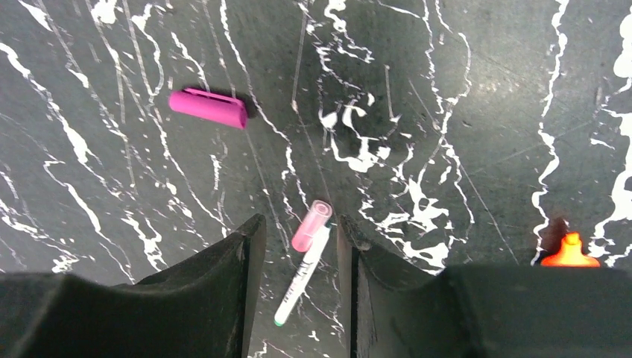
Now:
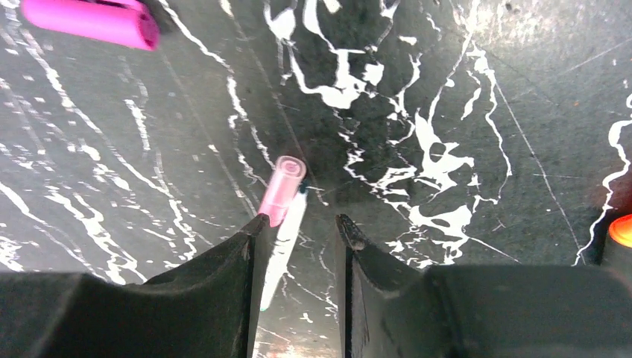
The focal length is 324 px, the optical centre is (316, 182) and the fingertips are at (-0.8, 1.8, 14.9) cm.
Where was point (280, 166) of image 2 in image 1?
[314, 207]
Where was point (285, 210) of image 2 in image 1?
[313, 240]
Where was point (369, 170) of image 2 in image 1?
[376, 214]
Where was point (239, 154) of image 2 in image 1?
[284, 197]
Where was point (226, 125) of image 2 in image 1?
[279, 177]
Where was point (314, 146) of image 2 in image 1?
[339, 195]
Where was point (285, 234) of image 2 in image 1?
[309, 259]
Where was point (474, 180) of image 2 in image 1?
[449, 224]
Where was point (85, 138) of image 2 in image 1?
[170, 178]
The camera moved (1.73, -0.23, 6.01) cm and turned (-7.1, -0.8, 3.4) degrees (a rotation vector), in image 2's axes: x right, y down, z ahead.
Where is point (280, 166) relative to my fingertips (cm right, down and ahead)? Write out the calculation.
Same point in image 1: (314, 207)
Lens distortion: small
Without the rotation = (314, 207) rotated by (7.1, 0.8, -3.4) degrees = (319, 167)
Parallax in x = 319 - 280 = 39 px
Pixels from centre = 319 - 316 = 3 px
Depth = (focal length × move right - pixels from centre × move ahead) / parallax = (324 × 1.73 - 3 × 6.01) / 39 = (560.52 - 18.03) / 39 = 542.49 / 39 = 13.9 cm
Right of the camera = (x - centre x) × depth / focal length = (280 - 316) × 13.9 / 324 = -1.5 cm
Down from the camera = (y - centre y) × depth / focal length = (166 - 182) × 13.9 / 324 = -0.7 cm
From the fingertips = (right, down, depth) - fingertips = (-1.5, -0.7, 13.9) - (-0.8, 1.8, 14.9) = (-0.7, -2.5, -1.0) cm
Between the fingers? no
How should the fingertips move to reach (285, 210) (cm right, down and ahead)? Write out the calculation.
Same point in image 1: (313, 240)
Lens distortion: small
Without the rotation = (313, 240) rotated by (7.1, 0.8, -3.4) degrees = (320, 199)
Parallax in x = 320 - 285 = 35 px
Pixels from centre = 320 - 316 = 4 px
Depth = (focal length × move right - pixels from centre × move ahead) / parallax = (324 × 1.73 - 4 × 6.01) / 35 = (560.52 - 24.04) / 35 = 536.48 / 35 = 15.3 cm
Right of the camera = (x - centre x) × depth / focal length = (285 - 316) × 15.3 / 324 = -1.5 cm
Down from the camera = (y - centre y) × depth / focal length = (210 - 182) × 15.3 / 324 = 1.3 cm
From the fingertips = (right, down, depth) - fingertips = (-1.5, 1.3, 15.3) - (-0.8, 1.8, 14.9) = (-0.7, -0.5, 0.4) cm
Between the fingers? maybe
